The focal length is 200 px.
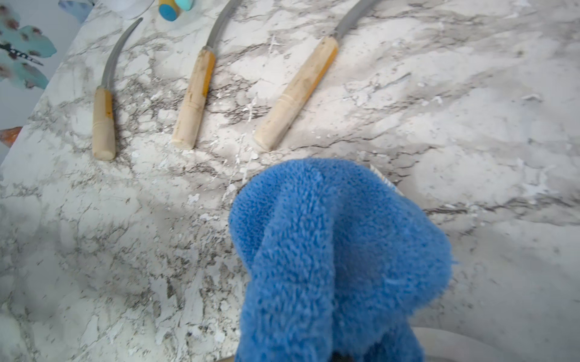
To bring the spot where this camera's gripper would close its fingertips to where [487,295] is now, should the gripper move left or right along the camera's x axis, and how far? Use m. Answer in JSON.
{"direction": "right", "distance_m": 0.126}

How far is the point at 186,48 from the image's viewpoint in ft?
1.025

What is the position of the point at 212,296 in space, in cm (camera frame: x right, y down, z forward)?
(-7.2, 10.0, 18.5)

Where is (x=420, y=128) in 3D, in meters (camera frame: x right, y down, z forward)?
(0.111, -0.041, 0.173)

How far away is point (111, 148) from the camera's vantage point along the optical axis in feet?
0.903

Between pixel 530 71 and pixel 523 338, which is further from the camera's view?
pixel 530 71

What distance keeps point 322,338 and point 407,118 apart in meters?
0.184

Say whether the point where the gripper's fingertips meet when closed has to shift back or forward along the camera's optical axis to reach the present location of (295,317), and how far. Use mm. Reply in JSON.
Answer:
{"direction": "back", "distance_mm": 46}

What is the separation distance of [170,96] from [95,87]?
195 mm

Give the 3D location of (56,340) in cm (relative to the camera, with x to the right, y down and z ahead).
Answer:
(-26.0, 16.6, 22.4)

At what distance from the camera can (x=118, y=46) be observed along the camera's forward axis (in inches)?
14.46

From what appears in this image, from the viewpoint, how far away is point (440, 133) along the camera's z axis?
0.167 m

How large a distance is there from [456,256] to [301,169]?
0.140 m

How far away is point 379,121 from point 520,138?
0.098m

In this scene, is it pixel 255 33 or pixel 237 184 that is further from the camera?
pixel 255 33

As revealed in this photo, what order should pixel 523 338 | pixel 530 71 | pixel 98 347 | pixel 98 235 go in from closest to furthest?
pixel 523 338, pixel 530 71, pixel 98 347, pixel 98 235

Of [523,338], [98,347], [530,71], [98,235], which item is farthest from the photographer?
[98,235]

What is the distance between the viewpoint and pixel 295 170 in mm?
76

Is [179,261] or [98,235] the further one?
[98,235]

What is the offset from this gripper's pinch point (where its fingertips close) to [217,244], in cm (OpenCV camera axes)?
(-7.3, 0.9, 10.4)

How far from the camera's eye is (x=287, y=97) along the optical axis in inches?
7.69

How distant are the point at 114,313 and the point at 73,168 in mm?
231

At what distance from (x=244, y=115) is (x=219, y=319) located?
19.4 cm

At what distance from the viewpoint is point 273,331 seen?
4.9 centimetres

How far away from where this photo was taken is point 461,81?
0.174 m

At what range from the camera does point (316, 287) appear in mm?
52

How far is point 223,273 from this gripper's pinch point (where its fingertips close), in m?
0.117
